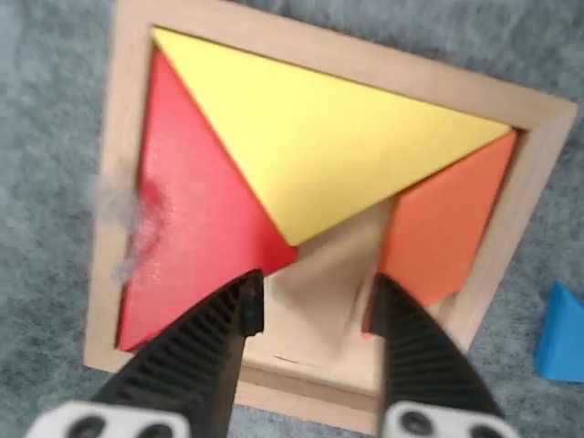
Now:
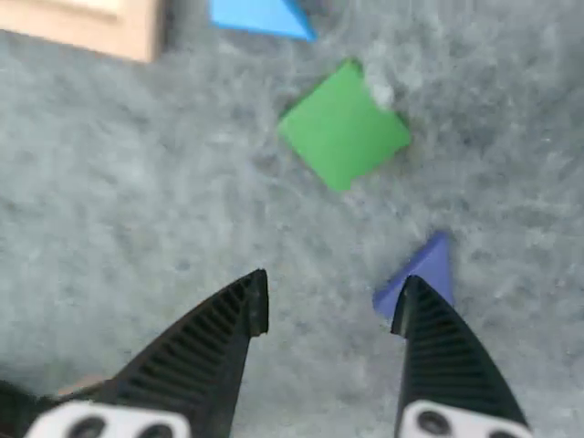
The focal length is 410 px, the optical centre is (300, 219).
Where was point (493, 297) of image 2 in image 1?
out of view
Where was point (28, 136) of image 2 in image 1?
out of view
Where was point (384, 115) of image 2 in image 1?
out of view
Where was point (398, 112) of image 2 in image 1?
out of view
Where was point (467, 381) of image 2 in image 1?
on the gripper
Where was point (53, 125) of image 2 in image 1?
out of view
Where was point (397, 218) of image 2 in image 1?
out of view
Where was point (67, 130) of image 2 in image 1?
out of view
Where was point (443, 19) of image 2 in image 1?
out of view
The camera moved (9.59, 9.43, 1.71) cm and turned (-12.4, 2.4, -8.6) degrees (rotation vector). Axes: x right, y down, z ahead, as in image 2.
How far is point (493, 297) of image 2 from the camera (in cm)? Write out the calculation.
Match in image 1: out of view, so can't triangulate
Estimated depth ≈ 18.4 cm
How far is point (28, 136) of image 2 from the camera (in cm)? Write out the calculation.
Match in image 1: out of view, so can't triangulate
Estimated depth ≈ 16.4 cm
